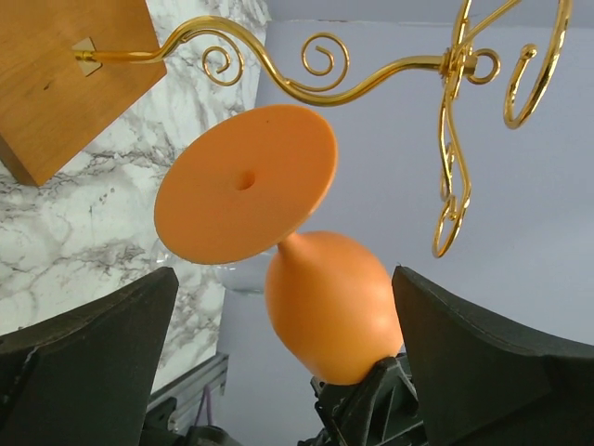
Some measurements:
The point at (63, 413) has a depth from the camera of 7.9 cm.
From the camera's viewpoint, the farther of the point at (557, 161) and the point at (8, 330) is the point at (557, 161).
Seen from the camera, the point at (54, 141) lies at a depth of 29.0 cm.
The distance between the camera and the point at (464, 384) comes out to 8.5 cm.
